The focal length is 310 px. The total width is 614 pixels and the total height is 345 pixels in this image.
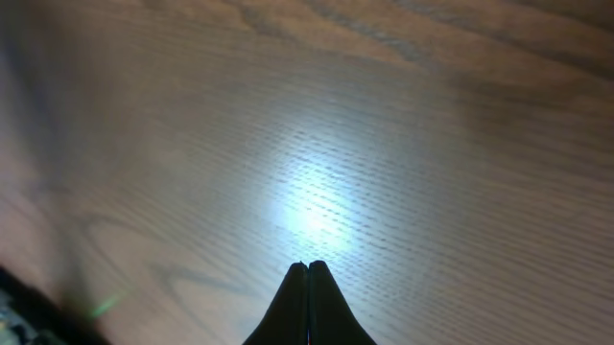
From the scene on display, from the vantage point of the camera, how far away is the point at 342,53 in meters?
0.16

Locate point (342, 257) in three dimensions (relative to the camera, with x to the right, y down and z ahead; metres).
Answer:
(0.024, 0.054, 0.194)

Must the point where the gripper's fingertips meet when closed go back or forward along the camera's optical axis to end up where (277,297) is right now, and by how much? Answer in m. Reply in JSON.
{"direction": "back", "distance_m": 0.024}

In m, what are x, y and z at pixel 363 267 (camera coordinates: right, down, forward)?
(0.036, 0.059, 0.189)

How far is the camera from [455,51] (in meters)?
0.14

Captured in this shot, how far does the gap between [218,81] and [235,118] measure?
0.083 feet

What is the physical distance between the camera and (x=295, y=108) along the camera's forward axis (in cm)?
18.0

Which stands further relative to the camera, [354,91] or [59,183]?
[59,183]

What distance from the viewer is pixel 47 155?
1.021 ft

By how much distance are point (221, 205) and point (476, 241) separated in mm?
163

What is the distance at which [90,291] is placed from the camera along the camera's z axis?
0.35 m

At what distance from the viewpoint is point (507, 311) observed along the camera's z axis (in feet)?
0.52

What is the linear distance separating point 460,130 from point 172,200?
0.21 metres

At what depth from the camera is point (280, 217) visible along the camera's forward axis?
20.6 centimetres

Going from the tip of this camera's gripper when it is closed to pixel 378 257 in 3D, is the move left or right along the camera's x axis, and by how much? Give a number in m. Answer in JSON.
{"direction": "right", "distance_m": 0.044}

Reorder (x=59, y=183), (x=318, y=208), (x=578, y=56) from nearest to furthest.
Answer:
1. (x=578, y=56)
2. (x=318, y=208)
3. (x=59, y=183)

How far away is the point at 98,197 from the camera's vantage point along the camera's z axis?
0.29 m

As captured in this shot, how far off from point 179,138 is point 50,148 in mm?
181

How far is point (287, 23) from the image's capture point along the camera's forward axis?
16.7 cm

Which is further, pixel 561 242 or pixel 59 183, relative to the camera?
pixel 59 183

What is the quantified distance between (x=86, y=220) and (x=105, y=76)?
15.9cm

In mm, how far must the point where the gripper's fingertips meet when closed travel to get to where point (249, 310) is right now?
173

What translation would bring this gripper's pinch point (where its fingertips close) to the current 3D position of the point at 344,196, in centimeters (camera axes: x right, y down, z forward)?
(2.4, -2.0, 8.7)

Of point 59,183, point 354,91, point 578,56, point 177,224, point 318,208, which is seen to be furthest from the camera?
point 59,183

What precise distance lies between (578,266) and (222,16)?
0.22 meters

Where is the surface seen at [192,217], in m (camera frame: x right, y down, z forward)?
(-0.087, 0.036, 0.243)
